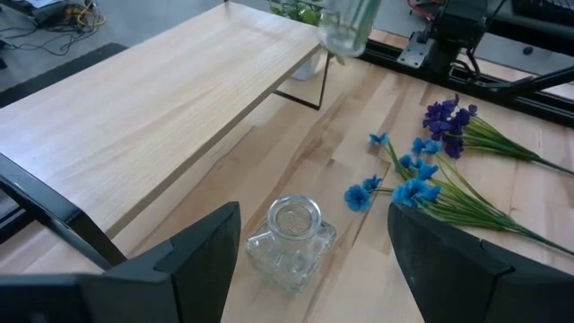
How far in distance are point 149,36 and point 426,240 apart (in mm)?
2808

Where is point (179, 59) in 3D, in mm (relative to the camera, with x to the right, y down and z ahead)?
(-136, -129, 358)

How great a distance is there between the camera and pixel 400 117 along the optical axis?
0.539 meters

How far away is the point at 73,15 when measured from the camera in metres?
2.418

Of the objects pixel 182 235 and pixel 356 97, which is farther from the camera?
pixel 356 97

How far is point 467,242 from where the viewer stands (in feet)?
0.236

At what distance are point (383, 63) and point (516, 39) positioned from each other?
408 mm

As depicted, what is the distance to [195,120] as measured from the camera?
0.287m

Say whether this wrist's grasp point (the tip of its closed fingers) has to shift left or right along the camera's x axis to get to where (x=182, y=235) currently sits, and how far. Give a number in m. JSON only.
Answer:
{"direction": "left", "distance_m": 0.038}

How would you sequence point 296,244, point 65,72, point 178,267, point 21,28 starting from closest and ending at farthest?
point 178,267 < point 296,244 < point 65,72 < point 21,28

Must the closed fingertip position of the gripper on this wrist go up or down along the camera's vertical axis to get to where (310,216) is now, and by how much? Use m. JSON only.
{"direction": "down", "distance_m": 0.026}

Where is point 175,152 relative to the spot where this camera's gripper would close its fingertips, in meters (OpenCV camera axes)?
(-0.112, -0.030, 0.149)

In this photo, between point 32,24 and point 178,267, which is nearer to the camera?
point 178,267

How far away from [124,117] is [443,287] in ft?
0.991

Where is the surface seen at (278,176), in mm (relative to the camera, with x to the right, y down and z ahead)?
(-16, 18, 432)

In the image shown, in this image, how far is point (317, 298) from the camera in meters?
0.321

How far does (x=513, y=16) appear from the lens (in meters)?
0.726

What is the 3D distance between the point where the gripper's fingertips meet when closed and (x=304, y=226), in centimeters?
14.0

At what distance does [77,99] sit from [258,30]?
250 mm

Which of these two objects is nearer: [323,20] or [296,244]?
[296,244]

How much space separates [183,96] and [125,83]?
0.070m

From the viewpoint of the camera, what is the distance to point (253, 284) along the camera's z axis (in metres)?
0.327

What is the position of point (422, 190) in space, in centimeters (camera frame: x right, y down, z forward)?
(17.7, 3.5, 38.4)

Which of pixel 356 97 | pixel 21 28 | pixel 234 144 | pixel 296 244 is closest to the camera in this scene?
pixel 296 244

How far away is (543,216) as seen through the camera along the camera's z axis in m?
0.408

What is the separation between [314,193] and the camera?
1.365ft

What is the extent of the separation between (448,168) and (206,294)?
1.554ft
